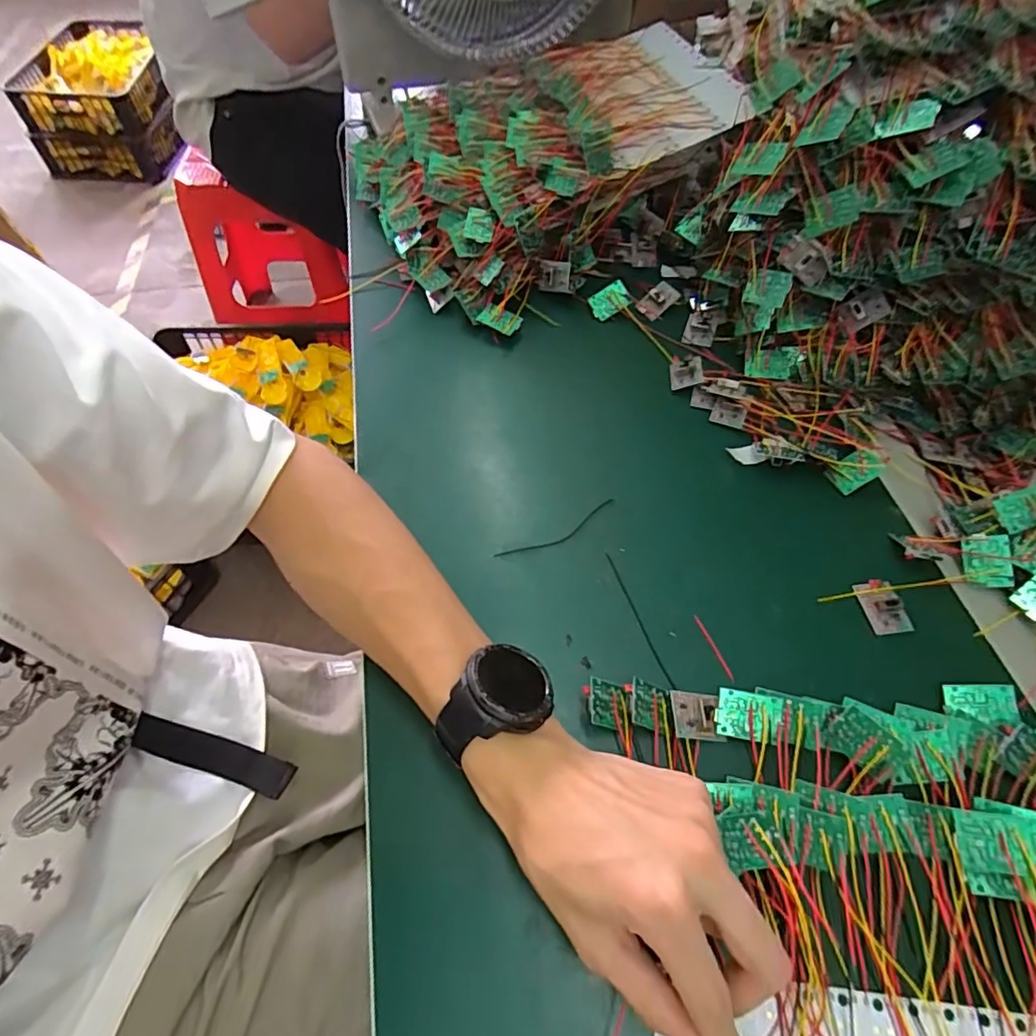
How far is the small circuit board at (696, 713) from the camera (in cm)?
31.9
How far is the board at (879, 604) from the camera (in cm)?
36.6
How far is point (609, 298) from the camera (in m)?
0.517
